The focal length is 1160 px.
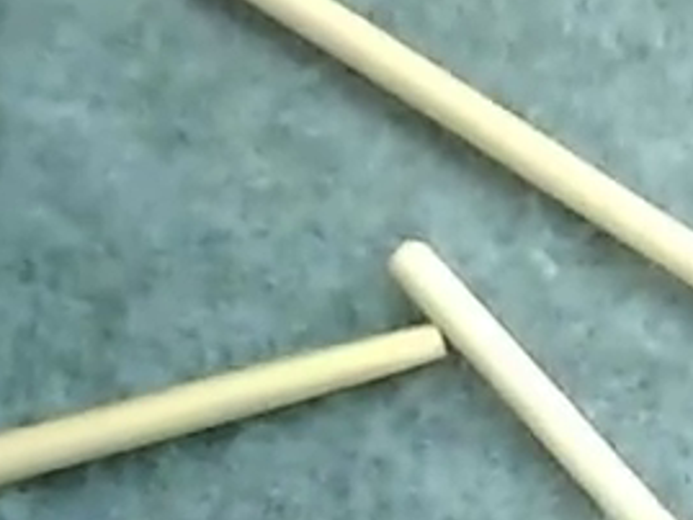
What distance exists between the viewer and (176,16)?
5.86 inches

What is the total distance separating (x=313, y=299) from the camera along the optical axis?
143 millimetres

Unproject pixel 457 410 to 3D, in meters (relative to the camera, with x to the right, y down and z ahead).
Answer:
(0.013, 0.018, 0.140)

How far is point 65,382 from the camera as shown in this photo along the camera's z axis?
142 mm

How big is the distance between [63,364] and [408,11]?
2.33 inches

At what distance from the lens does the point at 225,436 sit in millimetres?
141

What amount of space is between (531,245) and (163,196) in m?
0.044

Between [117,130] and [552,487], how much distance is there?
0.219ft

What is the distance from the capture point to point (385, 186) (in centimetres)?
14.5

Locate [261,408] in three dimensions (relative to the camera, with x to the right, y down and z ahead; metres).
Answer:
(-0.010, 0.017, 0.139)

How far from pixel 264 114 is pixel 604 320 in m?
0.048

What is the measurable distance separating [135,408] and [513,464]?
44 millimetres

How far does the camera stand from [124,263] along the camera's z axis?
0.473ft

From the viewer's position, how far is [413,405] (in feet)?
0.461

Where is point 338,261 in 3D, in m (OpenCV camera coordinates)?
(-0.001, 0.000, 0.144)

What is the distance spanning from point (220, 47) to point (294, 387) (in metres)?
0.042

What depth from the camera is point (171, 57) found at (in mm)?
148

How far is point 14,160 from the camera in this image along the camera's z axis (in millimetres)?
146
